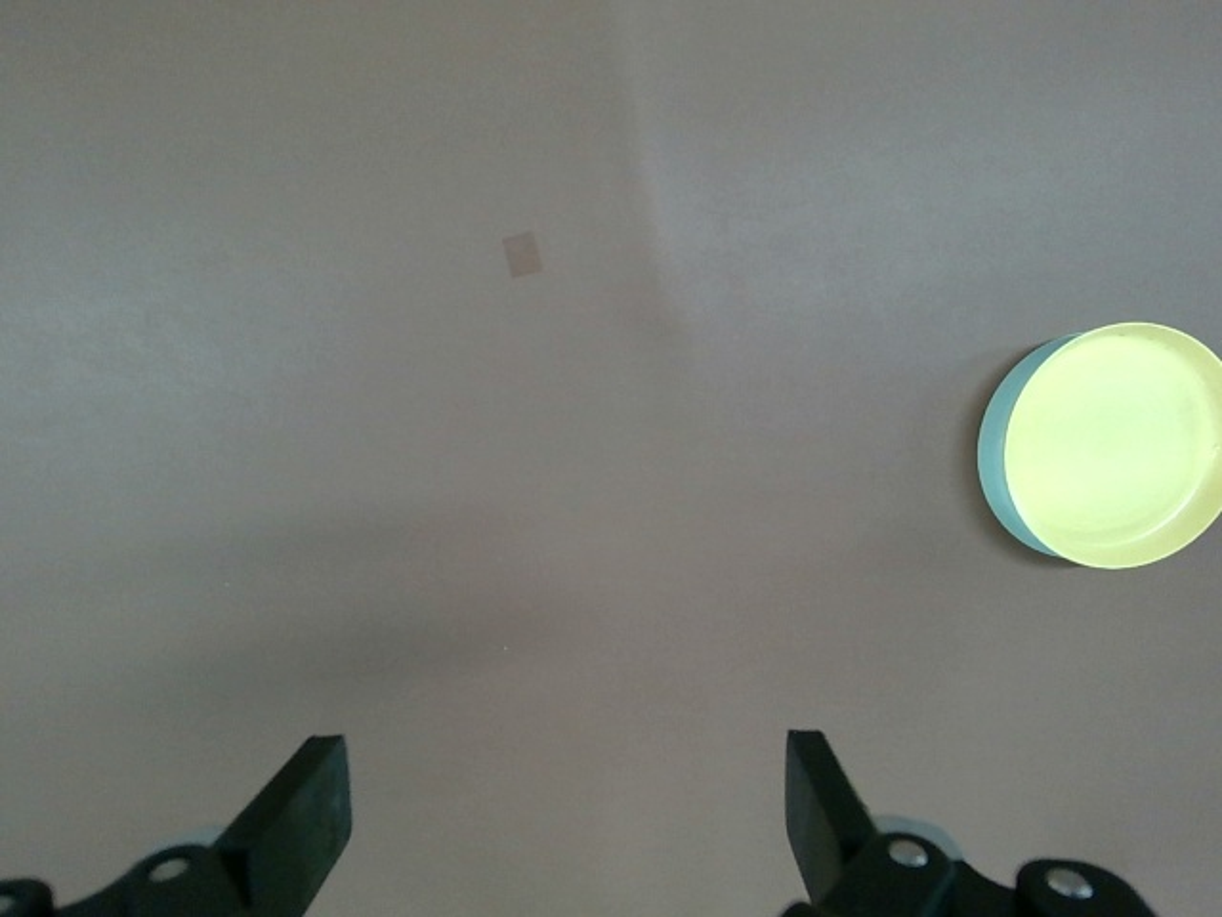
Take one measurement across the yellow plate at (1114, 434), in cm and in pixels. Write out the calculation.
Real size ≈ 18.8 cm
Edge pixels: (1113, 325), (1113, 568)
Apparent size = 568 - 325 = 243 px
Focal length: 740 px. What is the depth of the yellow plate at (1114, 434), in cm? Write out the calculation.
Depth = focal length · real size / apparent size = 740 · 18.8 / 243 = 57.3 cm
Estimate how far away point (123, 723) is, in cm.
59.0
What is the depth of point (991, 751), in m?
0.617
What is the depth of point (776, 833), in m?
0.621
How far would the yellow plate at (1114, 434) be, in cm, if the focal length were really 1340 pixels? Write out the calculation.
Depth = focal length · real size / apparent size = 1340 · 18.8 / 243 = 103.7 cm
